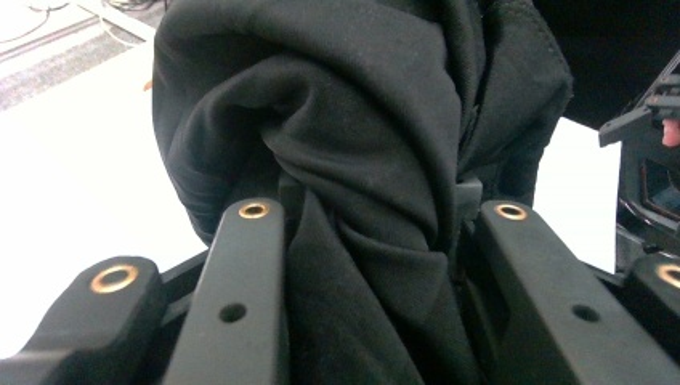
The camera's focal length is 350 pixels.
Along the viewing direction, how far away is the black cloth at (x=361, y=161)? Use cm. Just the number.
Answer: 7.8
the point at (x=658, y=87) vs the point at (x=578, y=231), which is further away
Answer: point at (x=578, y=231)
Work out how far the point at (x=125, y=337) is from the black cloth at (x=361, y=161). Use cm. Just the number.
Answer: 5.4
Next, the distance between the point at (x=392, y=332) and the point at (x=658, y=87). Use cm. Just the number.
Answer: 37.0
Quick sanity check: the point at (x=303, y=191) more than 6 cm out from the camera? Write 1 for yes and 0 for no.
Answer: 1
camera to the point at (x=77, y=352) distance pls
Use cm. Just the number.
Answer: 4.7
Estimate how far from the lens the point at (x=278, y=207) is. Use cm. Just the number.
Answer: 7.9
